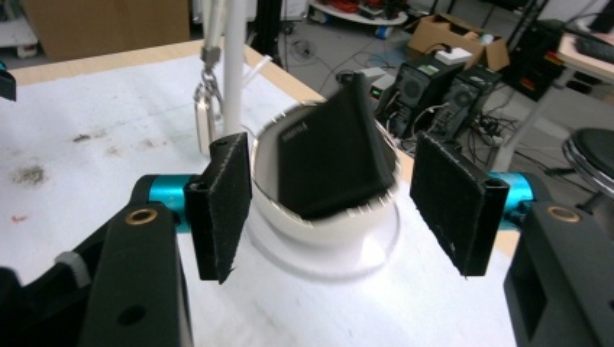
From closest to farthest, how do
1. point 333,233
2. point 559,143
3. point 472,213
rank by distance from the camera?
point 472,213 < point 333,233 < point 559,143

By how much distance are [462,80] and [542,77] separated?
3.692 feet

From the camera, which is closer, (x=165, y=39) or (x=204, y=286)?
(x=204, y=286)

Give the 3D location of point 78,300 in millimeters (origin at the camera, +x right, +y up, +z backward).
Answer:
(-44, -25, -60)

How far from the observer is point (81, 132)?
36.7 centimetres

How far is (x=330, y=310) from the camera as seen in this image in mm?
266

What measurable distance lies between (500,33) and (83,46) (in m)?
2.971

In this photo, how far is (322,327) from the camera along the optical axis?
25.4cm

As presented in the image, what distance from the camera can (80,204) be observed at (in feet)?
0.977

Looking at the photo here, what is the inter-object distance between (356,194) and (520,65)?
2.691 m

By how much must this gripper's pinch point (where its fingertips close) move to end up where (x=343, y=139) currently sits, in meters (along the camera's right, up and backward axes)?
(0.021, 0.033, -0.137)

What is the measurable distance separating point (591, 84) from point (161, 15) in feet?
8.973

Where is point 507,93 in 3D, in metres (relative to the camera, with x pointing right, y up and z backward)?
(1.437, 0.572, -2.235)

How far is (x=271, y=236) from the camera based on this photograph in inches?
11.54

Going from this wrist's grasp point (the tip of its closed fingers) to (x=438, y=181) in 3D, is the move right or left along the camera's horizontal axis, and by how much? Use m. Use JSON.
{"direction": "right", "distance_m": 0.030}

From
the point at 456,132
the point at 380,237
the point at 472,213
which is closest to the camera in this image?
the point at 472,213

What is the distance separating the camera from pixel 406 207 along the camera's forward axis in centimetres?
37.3

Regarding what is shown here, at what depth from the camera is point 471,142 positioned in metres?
1.705

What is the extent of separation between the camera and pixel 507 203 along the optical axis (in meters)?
0.080

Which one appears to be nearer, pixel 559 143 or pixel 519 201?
pixel 519 201

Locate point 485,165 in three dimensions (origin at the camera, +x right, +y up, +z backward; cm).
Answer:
(90.0, 3.8, -157.3)

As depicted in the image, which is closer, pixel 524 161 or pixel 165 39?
pixel 524 161

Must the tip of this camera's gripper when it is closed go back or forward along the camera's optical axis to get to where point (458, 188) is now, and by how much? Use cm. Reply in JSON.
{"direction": "back", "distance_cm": 2.9}

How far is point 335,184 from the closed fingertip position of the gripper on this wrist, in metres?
0.129

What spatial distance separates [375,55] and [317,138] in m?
2.343

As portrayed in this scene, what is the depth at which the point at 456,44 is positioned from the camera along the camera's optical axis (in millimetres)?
2149

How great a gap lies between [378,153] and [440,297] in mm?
167
